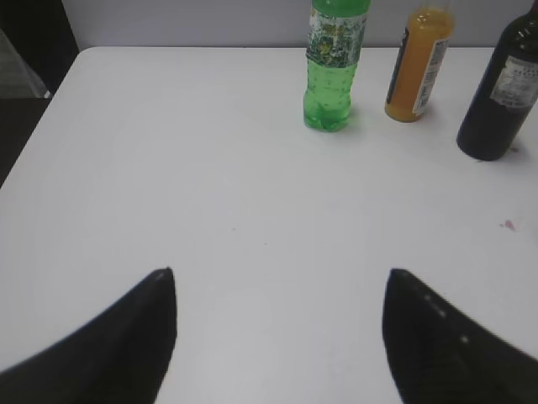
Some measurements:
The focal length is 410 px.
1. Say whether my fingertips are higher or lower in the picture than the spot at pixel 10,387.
higher
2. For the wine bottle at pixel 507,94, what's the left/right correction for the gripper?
right by 23.7 cm
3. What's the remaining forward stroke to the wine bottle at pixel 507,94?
33.3 cm
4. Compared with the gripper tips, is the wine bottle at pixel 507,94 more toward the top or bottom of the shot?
top
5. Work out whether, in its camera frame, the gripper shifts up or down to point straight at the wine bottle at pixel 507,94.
up
